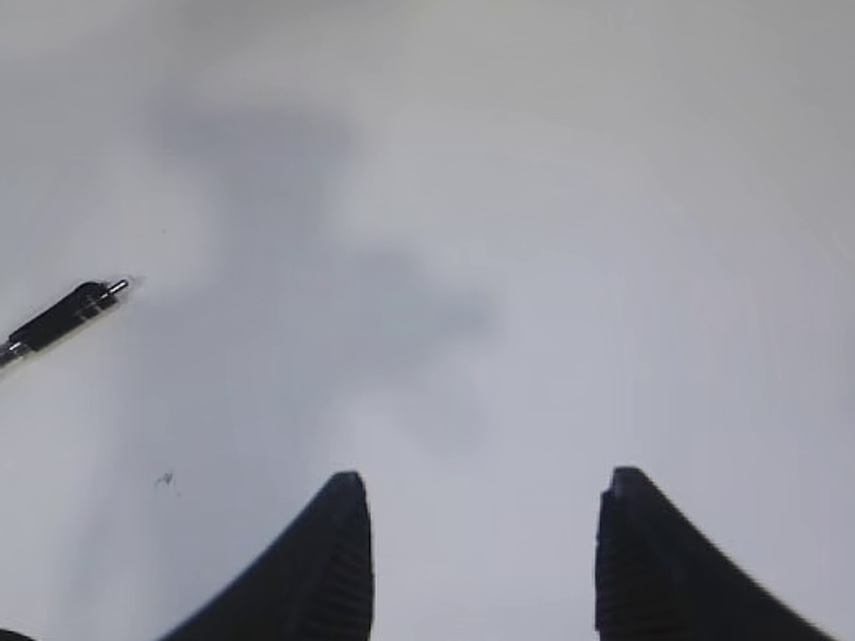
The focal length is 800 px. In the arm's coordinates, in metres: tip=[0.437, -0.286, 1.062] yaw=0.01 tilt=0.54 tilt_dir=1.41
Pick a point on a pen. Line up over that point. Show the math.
Pen: pixel (93, 298)
Going straight down, the gripper lands at: (413, 437)
Offset right in the picture ≈ -0.151 m
Offset up in the picture ≈ 0.069 m
Picture right, in the arm's axes = (cos(yaw), sin(yaw)) = (cos(0.01), sin(0.01)) = (1.000, 0.010)
Picture up, in the arm's axes = (-sin(yaw), cos(yaw)) = (-0.010, 1.000)
Move = offset right × picture right + offset up × picture up = -0.151 × (1.000, 0.010) + 0.069 × (-0.010, 1.000) = (-0.152, 0.067) m
Goal = tip + move = (0.437, -0.286) + (-0.152, 0.067) = (0.285, -0.219) m
Length of the move = √((-0.152)² + 0.067²) = 0.166 m
Lined up before moving (within 0.02 m)? 0.166 ≥ 0.02, so no
